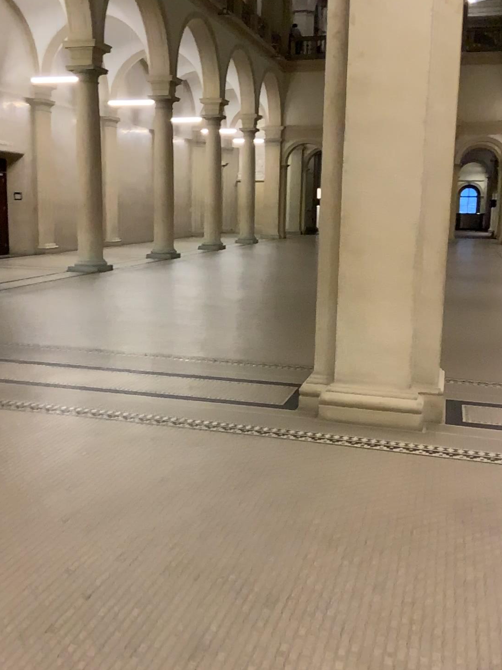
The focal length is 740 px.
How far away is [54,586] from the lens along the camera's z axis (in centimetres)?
296

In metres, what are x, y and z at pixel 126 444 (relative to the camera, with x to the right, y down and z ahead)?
(-0.79, 0.70, 4.68)

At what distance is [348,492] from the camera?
3975 millimetres

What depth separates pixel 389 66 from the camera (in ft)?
15.9

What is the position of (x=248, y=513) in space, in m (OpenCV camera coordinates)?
(-0.02, 0.89, 3.69)

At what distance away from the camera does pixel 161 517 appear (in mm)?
3619

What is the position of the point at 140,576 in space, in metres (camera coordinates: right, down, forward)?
(-0.46, 0.99, 3.06)

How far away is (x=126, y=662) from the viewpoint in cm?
249

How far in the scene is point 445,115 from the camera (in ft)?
16.4

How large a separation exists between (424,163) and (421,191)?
19 cm

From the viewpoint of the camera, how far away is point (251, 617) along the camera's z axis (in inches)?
110

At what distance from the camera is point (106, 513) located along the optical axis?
3.64 meters

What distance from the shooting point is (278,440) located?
15.9 feet

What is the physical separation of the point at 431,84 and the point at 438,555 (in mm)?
3086

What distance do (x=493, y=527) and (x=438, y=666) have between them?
3.97ft
